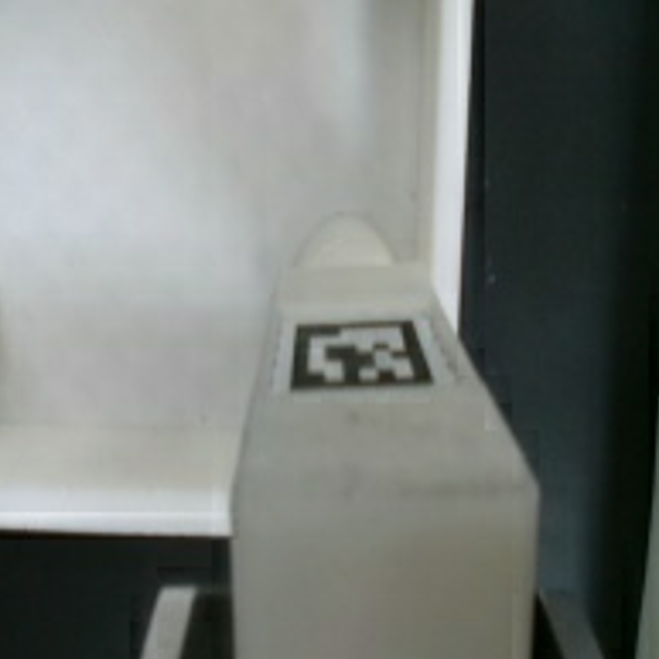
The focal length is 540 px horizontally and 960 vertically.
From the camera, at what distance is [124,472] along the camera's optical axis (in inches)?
5.47

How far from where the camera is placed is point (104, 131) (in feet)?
0.483

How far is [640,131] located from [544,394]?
48mm

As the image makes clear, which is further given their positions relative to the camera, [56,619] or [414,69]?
[56,619]

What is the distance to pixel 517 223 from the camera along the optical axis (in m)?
0.152

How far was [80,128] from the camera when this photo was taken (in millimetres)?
147

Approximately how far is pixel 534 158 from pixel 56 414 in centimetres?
14.2

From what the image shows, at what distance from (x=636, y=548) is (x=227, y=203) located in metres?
0.135

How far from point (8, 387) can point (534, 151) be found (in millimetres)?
154

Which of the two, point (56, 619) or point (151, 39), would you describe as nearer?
point (151, 39)

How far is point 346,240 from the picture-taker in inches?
5.80

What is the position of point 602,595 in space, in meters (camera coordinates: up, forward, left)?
(-0.046, 0.166, -0.084)

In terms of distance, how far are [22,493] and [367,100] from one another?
0.104 metres

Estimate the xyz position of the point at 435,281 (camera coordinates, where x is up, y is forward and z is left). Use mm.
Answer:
(6, 125, -25)

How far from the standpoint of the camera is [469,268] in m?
0.154

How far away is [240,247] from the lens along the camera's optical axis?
15.1cm

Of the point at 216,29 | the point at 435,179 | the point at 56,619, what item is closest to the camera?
the point at 435,179

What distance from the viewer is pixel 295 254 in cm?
15.1

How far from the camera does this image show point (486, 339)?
0.514 feet

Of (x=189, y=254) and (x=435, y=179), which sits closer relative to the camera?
(x=435, y=179)

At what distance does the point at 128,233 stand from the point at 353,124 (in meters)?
0.065

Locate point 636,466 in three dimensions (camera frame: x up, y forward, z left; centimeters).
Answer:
(-2.3, 16.1, -9.1)

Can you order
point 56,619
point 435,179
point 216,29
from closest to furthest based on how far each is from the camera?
point 435,179
point 216,29
point 56,619
